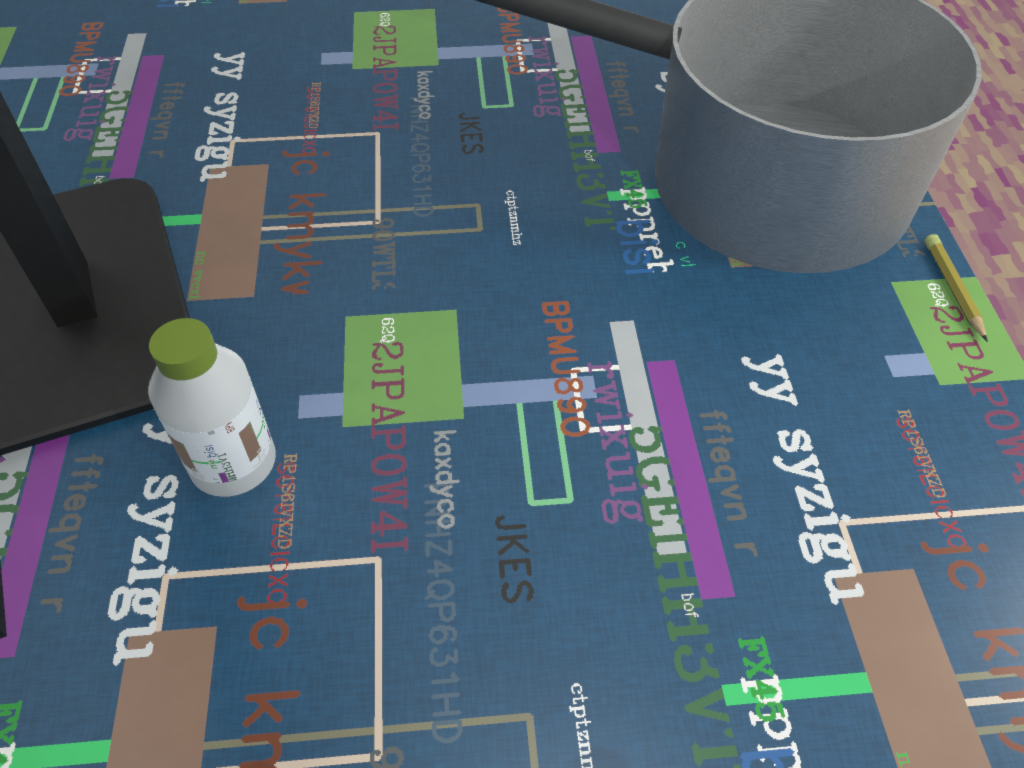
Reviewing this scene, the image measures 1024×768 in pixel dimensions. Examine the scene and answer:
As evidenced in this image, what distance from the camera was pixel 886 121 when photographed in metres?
0.702

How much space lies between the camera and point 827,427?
55.3 cm

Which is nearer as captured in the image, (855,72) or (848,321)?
(848,321)

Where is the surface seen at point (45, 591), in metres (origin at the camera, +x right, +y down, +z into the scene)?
(-0.250, 0.111, 0.485)

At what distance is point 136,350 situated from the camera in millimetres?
574

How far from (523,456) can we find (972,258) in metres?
1.690

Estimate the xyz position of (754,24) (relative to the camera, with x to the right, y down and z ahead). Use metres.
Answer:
(0.184, -0.273, 0.690)

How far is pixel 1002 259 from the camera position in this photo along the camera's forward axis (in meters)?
1.897

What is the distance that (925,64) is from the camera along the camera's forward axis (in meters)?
0.650

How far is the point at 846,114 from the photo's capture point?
2.387ft

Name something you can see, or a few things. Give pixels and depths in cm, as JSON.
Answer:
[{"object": "pencil", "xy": [956, 284], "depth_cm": 61.6}]

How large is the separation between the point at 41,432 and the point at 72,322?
85 millimetres

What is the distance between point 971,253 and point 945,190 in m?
0.200

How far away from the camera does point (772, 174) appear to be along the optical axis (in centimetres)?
57.4

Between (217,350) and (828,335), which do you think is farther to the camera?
(828,335)

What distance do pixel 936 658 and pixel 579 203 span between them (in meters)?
0.385

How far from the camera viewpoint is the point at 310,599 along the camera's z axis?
483 millimetres

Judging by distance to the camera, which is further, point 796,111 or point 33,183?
point 796,111
